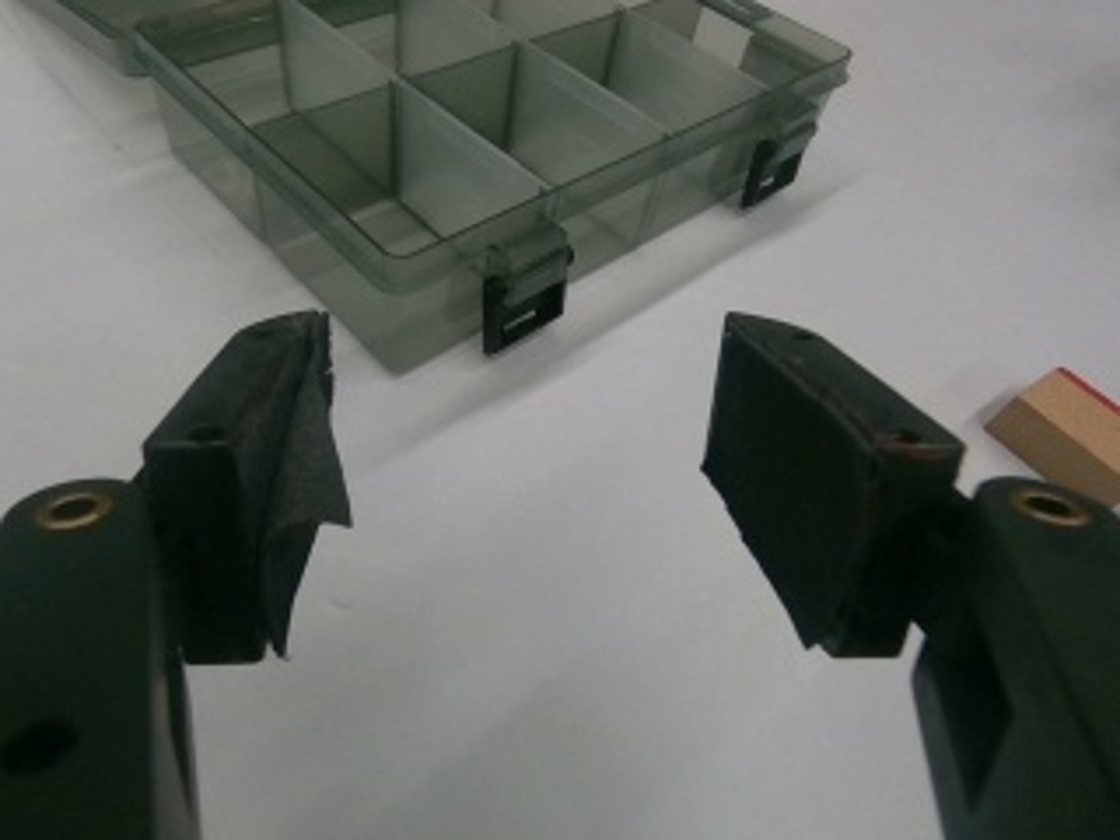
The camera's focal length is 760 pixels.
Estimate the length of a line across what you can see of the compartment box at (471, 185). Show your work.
Actual span ≈ 19.1 cm
Opposite edges: (208, 185), (785, 185)
Apparent span = 785 - 208 = 577 px
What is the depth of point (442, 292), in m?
0.18
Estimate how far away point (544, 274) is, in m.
0.20
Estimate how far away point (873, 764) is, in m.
0.15
